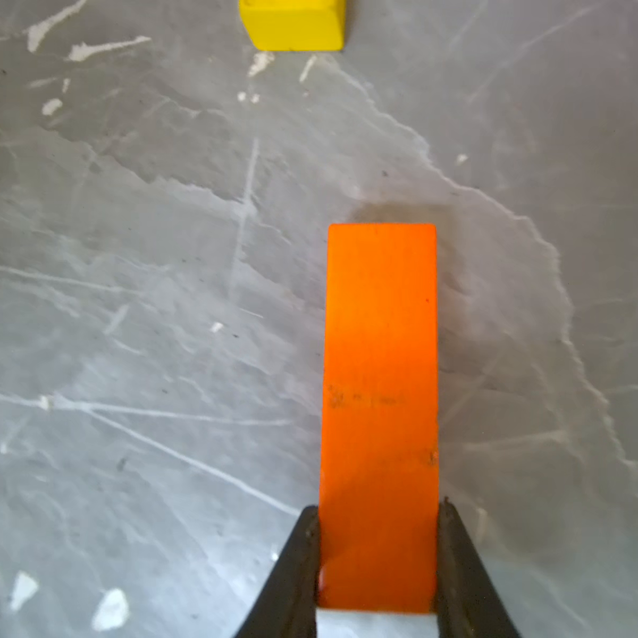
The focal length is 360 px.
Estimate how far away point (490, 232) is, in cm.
11.2
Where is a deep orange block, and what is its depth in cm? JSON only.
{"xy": [379, 387], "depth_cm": 8.9}
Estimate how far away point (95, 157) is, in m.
0.124
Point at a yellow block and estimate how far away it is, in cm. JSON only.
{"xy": [295, 24], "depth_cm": 11.2}
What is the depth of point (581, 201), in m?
0.112
